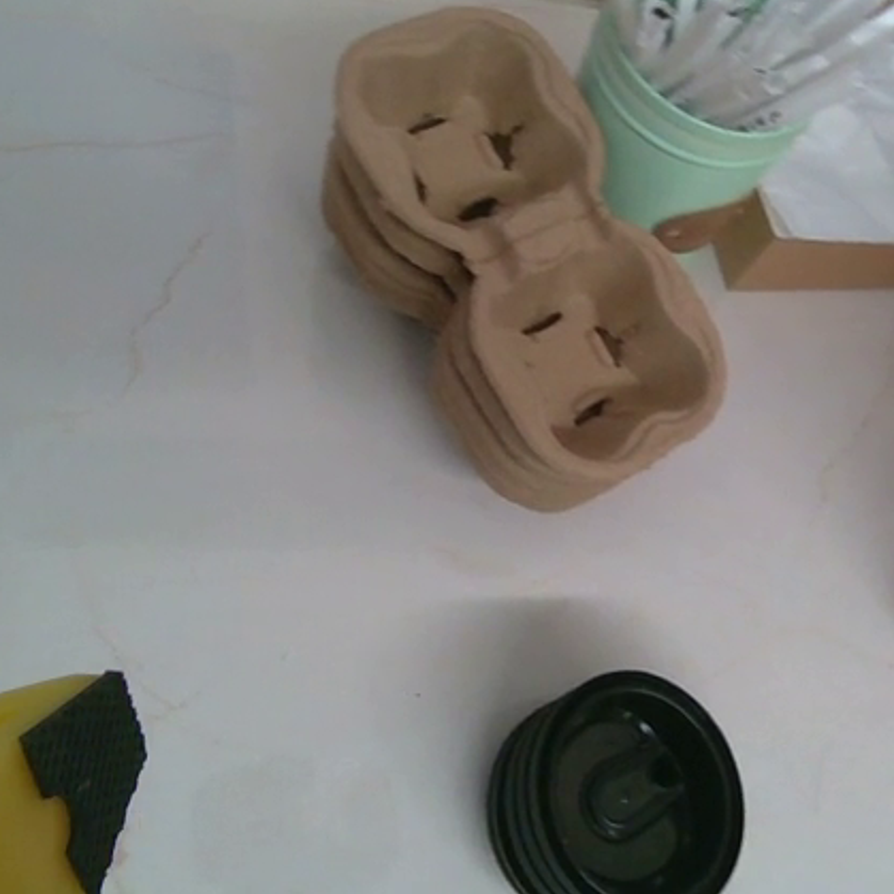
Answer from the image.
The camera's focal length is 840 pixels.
Prompt: Please find the distance between the brown pulp cup carrier near (581, 344) and the gripper's fingertips. (Unit: centimetres)
Response: About 30.6 cm.

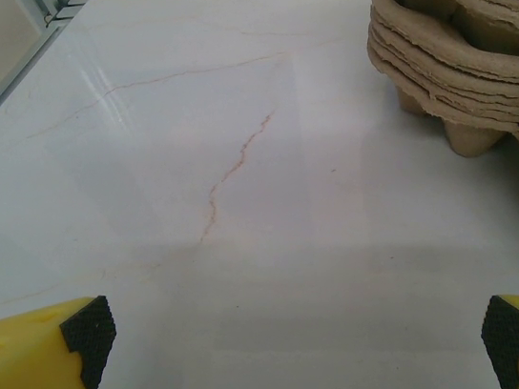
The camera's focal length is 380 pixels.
Prompt: Please find the distance between the brown cardboard carrier near (486, 94) and the gripper's fingertips. (Unit: centimetres)
Response: About 11.0 cm.

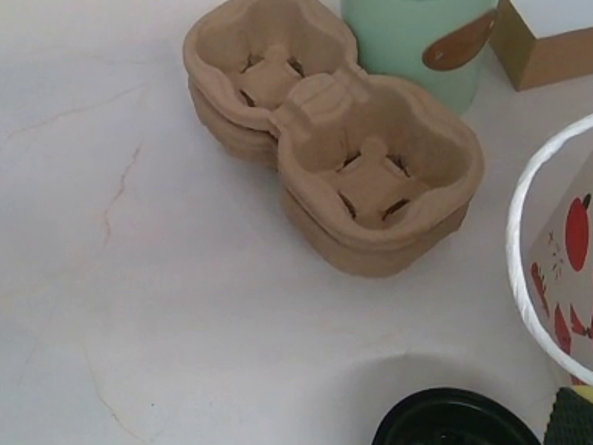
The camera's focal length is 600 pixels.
Prompt: Please find the distance between the mint-green cup and the gripper's fingertips. (Unit: centimetres)
Response: About 32.2 cm.

